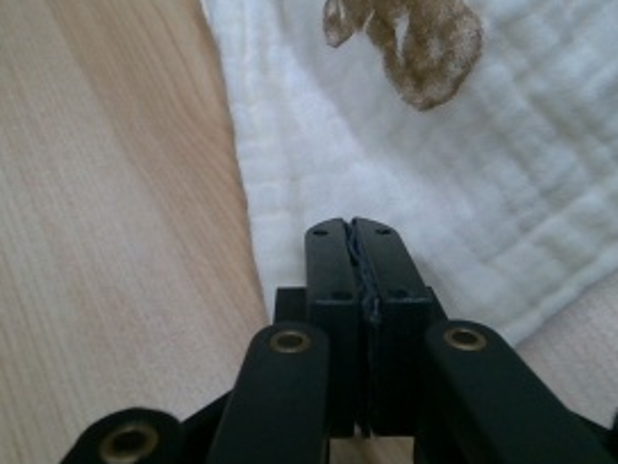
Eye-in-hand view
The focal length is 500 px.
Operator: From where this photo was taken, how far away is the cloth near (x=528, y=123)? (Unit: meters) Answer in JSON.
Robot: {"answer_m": 0.119}
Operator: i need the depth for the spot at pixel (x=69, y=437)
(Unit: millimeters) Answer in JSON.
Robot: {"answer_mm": 109}
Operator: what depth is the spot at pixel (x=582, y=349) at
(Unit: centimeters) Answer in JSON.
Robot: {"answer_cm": 10.3}
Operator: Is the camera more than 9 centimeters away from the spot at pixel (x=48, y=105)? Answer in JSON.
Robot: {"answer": true}
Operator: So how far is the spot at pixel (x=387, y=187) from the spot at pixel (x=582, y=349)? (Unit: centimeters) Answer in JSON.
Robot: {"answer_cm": 5.3}
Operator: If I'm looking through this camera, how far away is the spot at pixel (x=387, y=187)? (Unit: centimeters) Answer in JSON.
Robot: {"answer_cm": 10.6}
